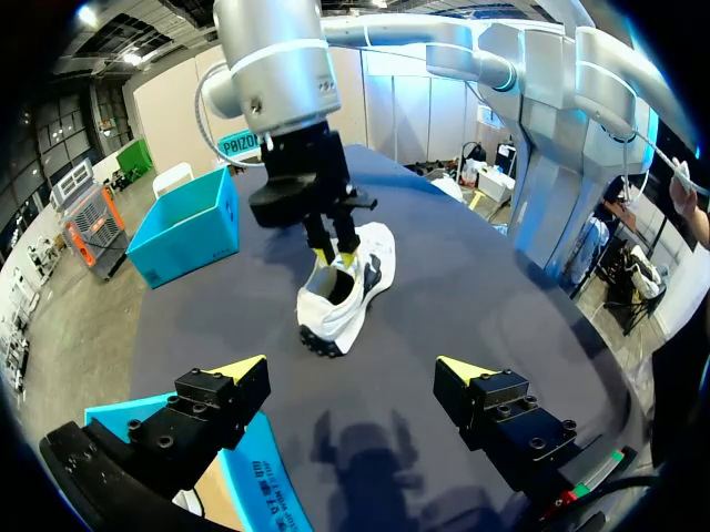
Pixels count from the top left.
Operator: How much distance separates the camera from the sneaker near x=333, y=310? Reply in plain English.
Robot: 307 millimetres or so.
Operator: Compute the depth of the spot at pixel x=413, y=438 in camera coordinates. Reply in plain English.
Robot: Depth: 249 millimetres.
Operator: Are the camera and the spot at pixel x=311, y=288 separated by more than 200 millimetres?
Robot: yes
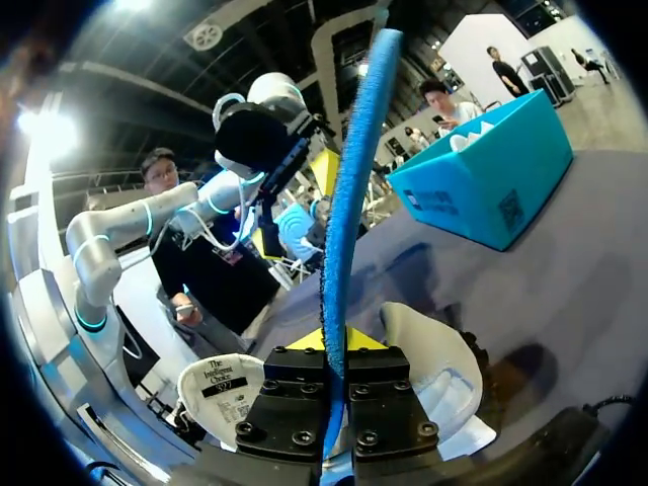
Operator: How much distance separates the camera from the spot at pixel x=207, y=408? Reply in plain English.
Robot: 93 millimetres or so.
Operator: Compute the depth of the spot at pixel x=452, y=103 in camera coordinates. Reply in plain English.
Robot: Depth: 1119 millimetres.
Operator: Are the camera and the spot at pixel x=457, y=264 separated by more than 140 millimetres?
Robot: yes
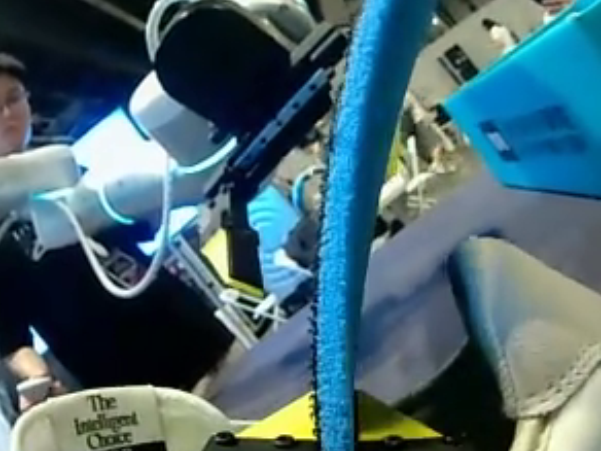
Operator: How much distance separates the camera from the shoe near x=581, y=408? Reply in plain English.
Robot: 69 millimetres or so.
Operator: Compute the depth of the spot at pixel x=60, y=103 in camera coordinates. Reply in plain English.
Robot: Depth: 5777 millimetres.
Operator: Are the camera and the spot at pixel x=213, y=394 separated by more than 320 millimetres?
Robot: yes
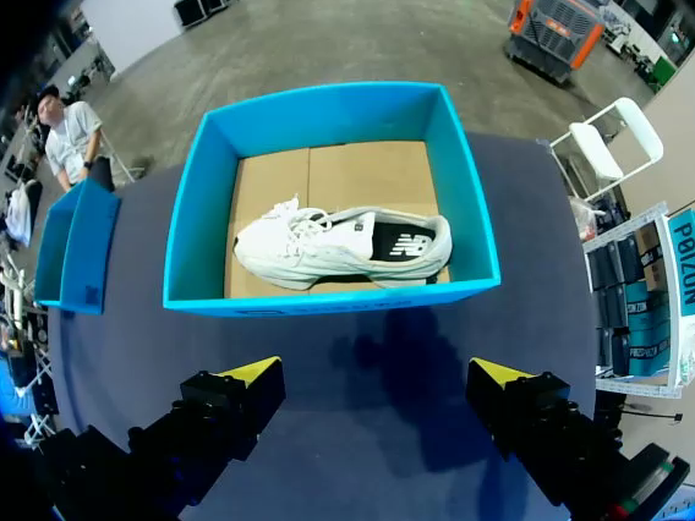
Operator: How much distance separates the camera from the white sneaker near x=337, y=247? Reply in plain English.
Robot: 273 millimetres or so.
Operator: Compute the depth of the spot at pixel x=543, y=133 in camera coordinates. Reply in plain English.
Robot: Depth: 1364 millimetres.
Operator: Are the camera and the spot at pixel x=470, y=160 separated by more than 600 millimetres?
Robot: no
